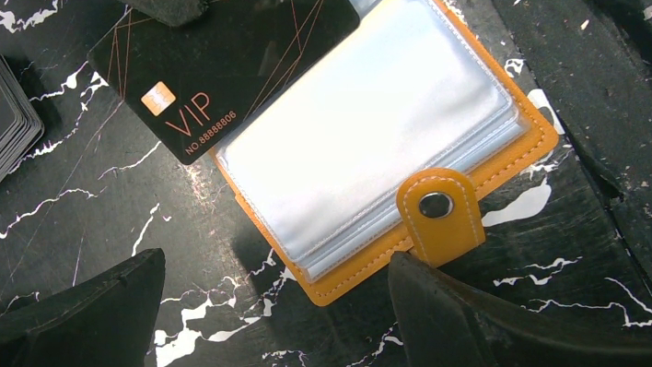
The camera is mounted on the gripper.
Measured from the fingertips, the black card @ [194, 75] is 73 mm away.
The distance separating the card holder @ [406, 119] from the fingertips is 69 mm.
